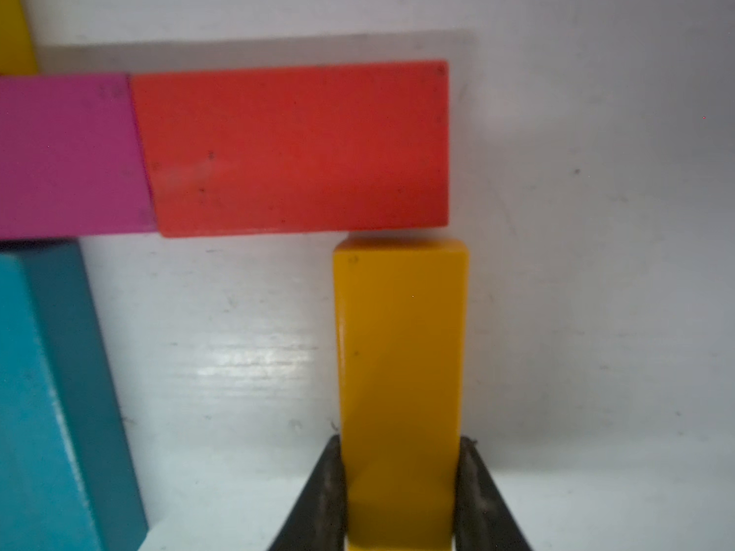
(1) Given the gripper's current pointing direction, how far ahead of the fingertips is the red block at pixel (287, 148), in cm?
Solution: I'd say 0.8 cm.
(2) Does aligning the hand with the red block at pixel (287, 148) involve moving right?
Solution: no
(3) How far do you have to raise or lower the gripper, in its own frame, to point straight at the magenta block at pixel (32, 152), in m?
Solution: Move 0.077 m up.
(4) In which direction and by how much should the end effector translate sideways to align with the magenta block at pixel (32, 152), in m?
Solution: Best guess: 0.077 m left.
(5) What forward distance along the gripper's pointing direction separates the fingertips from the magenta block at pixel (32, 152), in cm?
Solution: Approximately 0.6 cm.
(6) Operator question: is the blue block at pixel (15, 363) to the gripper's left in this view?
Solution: yes
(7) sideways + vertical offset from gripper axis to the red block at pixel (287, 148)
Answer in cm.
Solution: You'd move 2.6 cm left and 7.8 cm up.
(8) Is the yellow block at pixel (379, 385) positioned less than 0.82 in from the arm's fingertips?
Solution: no
